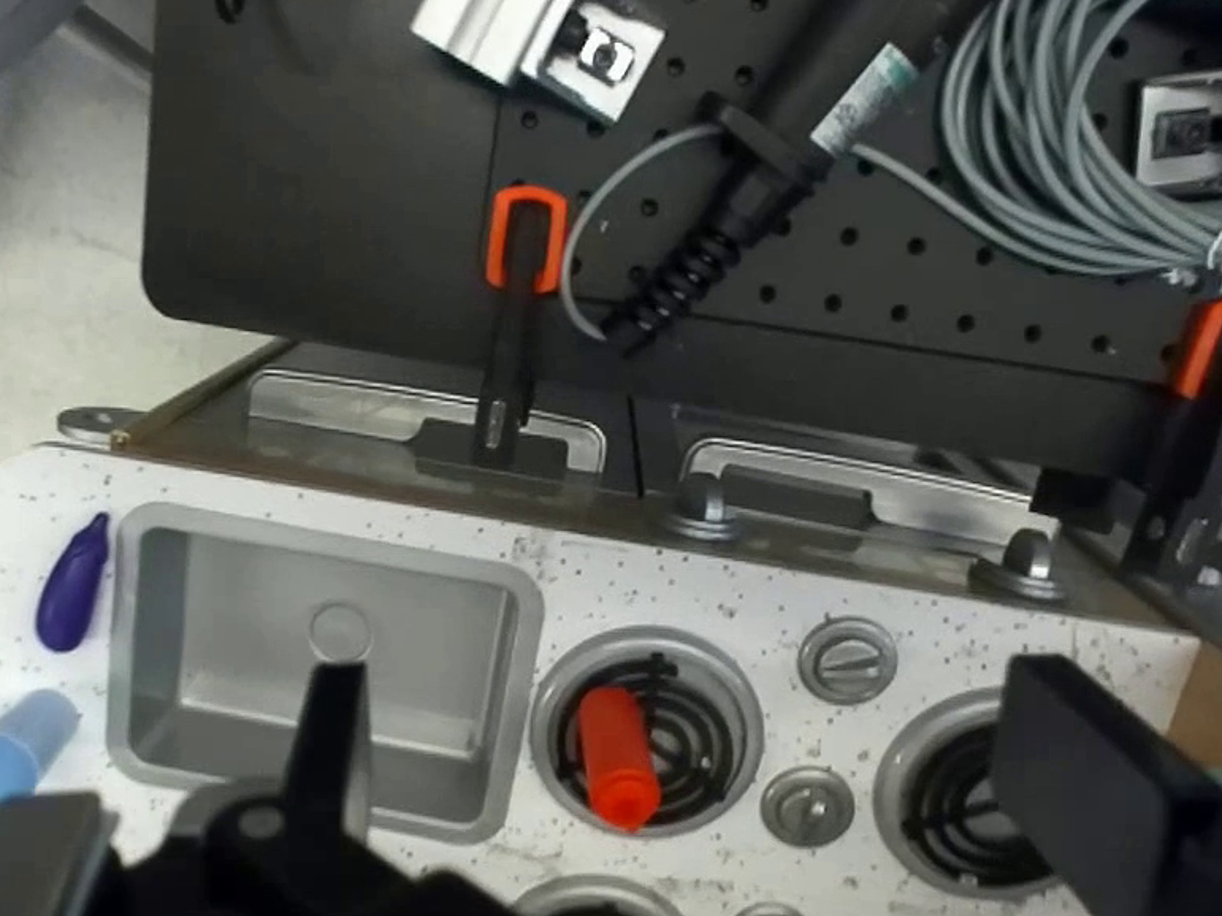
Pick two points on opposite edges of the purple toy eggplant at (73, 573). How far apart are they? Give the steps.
True size: about 7.4 cm
Edge pixels: (55, 649), (86, 526)
Apparent size = sqrt((86 - 55)^2 + (649 - 526)^2) = 127 px
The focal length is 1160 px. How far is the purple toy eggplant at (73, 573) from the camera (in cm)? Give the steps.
Distance from the camera = focal length * true size / apparent size = 1160 * 7.4 / 127 = 67.6 cm
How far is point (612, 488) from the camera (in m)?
0.737
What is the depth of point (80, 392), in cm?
122.7
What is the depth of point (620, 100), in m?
0.436
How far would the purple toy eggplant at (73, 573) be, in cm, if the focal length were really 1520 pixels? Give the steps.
Distance from the camera = focal length * true size / apparent size = 1520 * 7.4 / 127 = 88.6 cm
